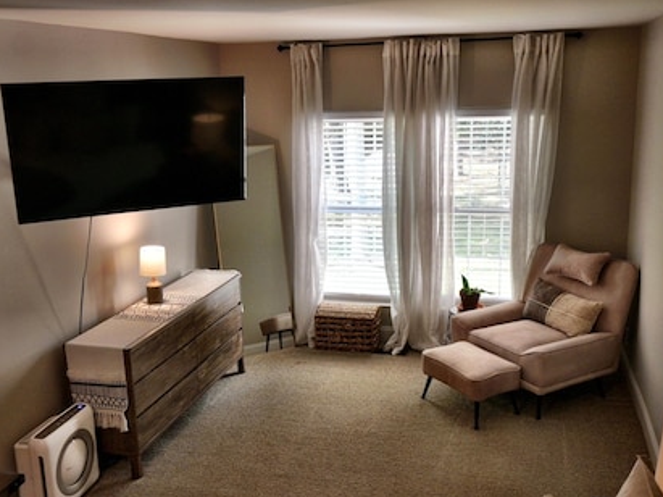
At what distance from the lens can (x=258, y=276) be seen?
527 cm

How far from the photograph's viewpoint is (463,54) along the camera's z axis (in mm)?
4863

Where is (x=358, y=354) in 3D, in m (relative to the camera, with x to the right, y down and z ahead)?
(0.22, 0.84, 5.28)

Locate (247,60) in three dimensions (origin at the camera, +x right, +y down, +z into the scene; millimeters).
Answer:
(-666, -1493, 5283)

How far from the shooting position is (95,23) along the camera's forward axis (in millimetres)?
3498

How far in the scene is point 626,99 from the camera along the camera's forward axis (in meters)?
4.67

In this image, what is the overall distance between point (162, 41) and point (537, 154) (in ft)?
9.00

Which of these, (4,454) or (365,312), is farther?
(365,312)

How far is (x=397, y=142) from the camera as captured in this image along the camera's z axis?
5011 millimetres

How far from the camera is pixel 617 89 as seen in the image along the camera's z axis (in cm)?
467

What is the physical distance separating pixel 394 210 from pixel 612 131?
5.45ft

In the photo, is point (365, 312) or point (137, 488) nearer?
point (137, 488)

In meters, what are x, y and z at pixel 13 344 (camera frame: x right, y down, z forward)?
(-1.56, 0.47, 3.28)

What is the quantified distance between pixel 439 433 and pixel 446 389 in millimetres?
626

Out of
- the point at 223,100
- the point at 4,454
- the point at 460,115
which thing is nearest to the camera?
the point at 4,454

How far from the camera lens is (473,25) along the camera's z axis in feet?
13.4

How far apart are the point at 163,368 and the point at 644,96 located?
137 inches

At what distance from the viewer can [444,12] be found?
333cm

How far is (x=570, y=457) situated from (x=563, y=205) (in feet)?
6.50

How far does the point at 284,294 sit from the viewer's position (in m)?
5.42

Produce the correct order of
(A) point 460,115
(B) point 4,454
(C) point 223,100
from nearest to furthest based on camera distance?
(B) point 4,454, (C) point 223,100, (A) point 460,115

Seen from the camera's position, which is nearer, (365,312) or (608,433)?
(608,433)

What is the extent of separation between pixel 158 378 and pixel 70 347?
0.49 m
